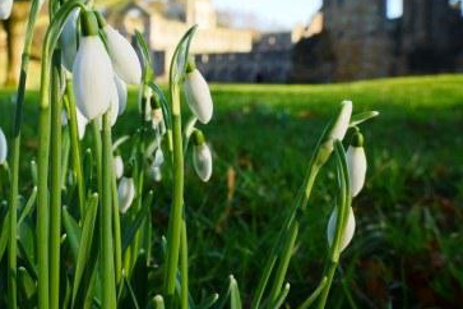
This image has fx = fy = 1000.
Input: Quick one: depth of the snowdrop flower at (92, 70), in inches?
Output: roughly 9.5 inches
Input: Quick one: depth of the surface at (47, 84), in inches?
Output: roughly 10.2 inches
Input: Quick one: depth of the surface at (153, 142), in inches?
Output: roughly 14.1 inches
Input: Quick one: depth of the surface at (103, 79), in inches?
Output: roughly 9.5 inches
